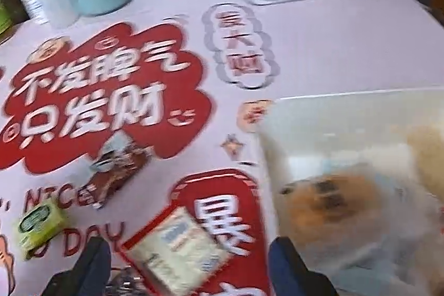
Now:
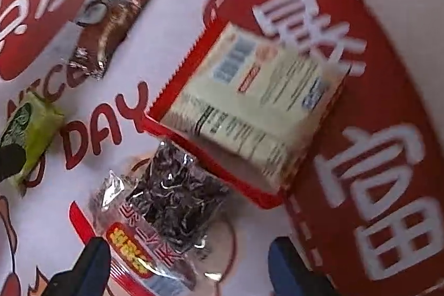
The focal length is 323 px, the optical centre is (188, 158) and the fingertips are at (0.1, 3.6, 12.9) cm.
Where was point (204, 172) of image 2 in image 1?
[143, 286]
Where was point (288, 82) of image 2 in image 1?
[199, 253]
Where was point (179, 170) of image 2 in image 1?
[131, 281]
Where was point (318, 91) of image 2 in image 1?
[213, 262]
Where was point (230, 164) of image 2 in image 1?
[157, 286]
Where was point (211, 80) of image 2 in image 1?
[160, 239]
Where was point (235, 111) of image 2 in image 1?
[167, 260]
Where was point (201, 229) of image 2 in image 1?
out of view
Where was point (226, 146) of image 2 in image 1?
[158, 277]
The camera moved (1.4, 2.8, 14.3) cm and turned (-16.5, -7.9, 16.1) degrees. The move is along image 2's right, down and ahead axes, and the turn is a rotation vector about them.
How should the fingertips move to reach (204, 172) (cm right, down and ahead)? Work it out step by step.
In image 1: (143, 286)
Lens distortion: too large to triangulate
Depth ≈ 13.7 cm
Right of the camera = (x - centre x) × depth / focal length = (204 - 188) × 13.7 / 323 = 0.7 cm
Down from the camera = (y - centre y) × depth / focal length = (172 - 158) × 13.7 / 323 = 0.6 cm
Offset = (right, down, depth) - fingertips = (0.7, 0.6, 13.7) - (0.1, 3.6, 12.9) = (0.6, -3.0, 0.8) cm
Would the fingertips close on that exact spot? no
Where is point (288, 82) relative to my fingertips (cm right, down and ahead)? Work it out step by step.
In image 1: (199, 253)
Lens distortion: too large to triangulate
Depth ≈ 14.1 cm
Right of the camera ≈ 4.6 cm
Down from the camera ≈ -3.5 cm
Offset = (right, down, depth) - fingertips = (4.6, -3.5, 14.1) - (0.1, 3.6, 12.9) = (4.5, -7.1, 1.2) cm
Would the fingertips close on that exact spot? no
